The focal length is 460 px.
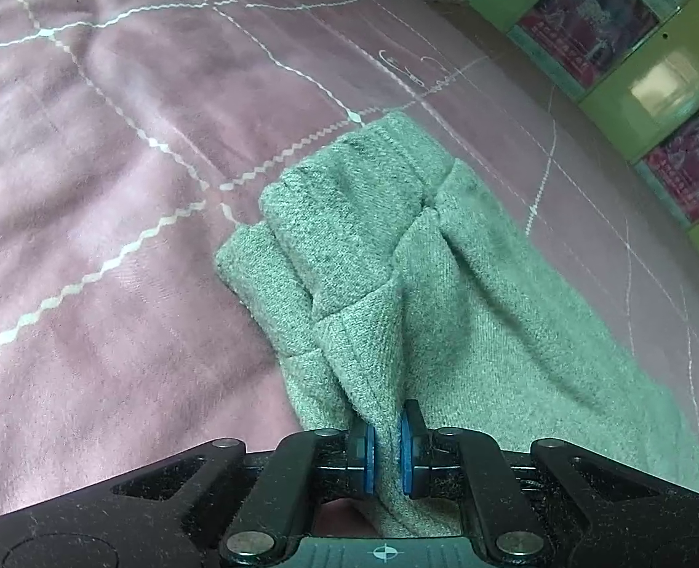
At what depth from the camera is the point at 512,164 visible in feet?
1.44

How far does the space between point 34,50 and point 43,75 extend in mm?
25

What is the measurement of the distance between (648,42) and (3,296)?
2158 millimetres

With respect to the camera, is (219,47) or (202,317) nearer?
(202,317)

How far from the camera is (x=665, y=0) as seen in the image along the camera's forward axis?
4.240 feet

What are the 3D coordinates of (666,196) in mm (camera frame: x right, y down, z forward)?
(1472, -431, 1751)

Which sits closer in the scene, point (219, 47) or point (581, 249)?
point (219, 47)

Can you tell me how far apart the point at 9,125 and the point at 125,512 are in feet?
0.54

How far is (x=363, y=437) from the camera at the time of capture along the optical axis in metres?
0.11

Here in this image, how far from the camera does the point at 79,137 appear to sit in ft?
0.52

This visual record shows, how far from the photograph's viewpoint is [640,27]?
55.77 inches

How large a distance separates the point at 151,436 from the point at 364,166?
0.413ft

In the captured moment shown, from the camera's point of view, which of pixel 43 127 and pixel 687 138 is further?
pixel 687 138

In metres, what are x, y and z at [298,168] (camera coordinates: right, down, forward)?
(-0.017, -0.038, 0.146)

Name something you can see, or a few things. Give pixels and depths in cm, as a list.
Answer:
- pink bedspread [76, 169]: 15.1 cm

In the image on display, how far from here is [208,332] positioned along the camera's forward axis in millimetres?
146

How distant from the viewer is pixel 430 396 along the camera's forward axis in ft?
0.54

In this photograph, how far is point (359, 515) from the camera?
0.434 feet
